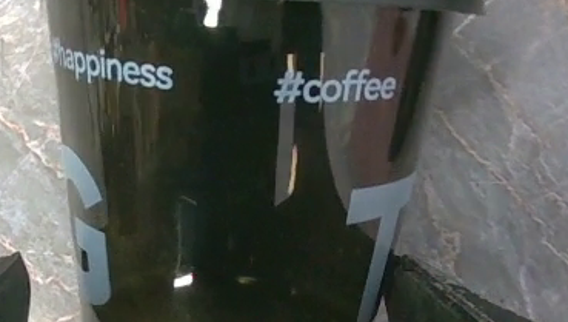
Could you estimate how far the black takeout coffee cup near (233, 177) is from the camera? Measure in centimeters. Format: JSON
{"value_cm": 10.7}
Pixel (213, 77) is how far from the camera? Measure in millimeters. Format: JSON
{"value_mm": 101}
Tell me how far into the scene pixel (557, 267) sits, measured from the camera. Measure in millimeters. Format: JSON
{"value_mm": 194}
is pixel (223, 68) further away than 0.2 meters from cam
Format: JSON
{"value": false}
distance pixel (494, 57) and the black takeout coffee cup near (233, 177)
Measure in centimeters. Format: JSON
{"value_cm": 10.9}
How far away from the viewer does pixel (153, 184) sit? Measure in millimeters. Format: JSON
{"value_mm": 109}
